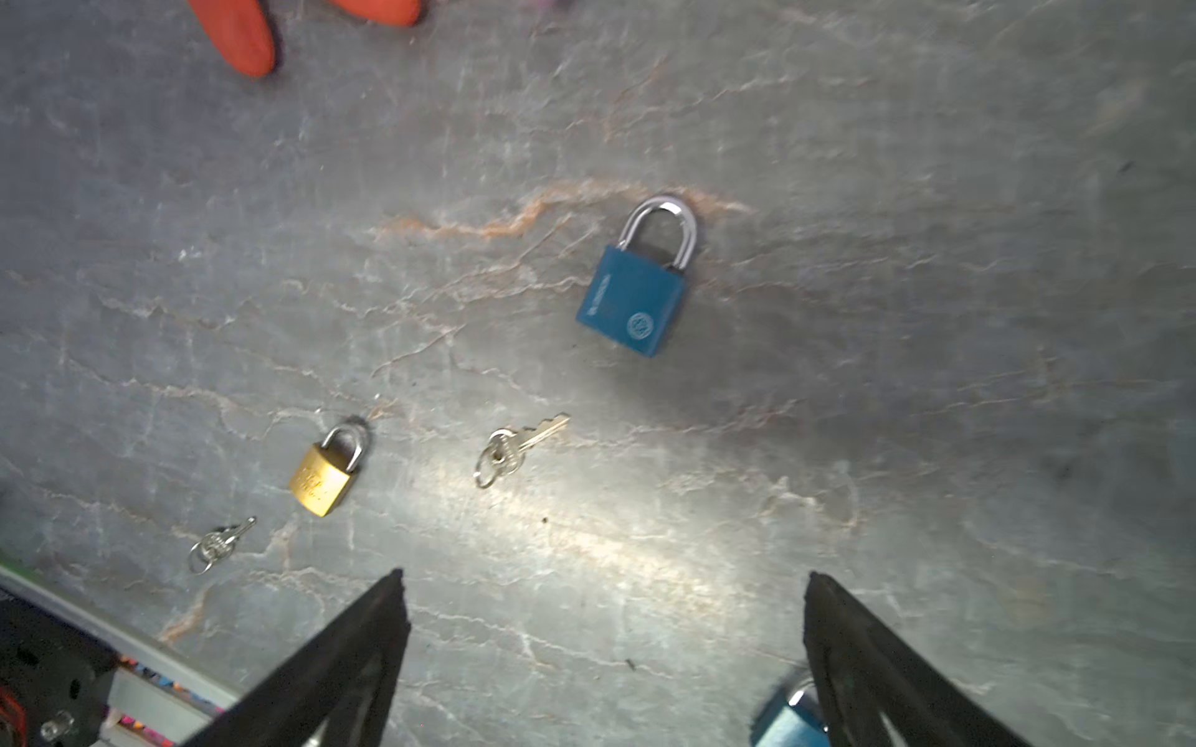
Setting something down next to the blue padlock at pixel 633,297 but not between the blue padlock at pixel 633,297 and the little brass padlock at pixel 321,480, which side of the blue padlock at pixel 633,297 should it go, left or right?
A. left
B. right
B
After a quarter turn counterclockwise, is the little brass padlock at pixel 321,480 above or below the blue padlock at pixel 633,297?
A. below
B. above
A
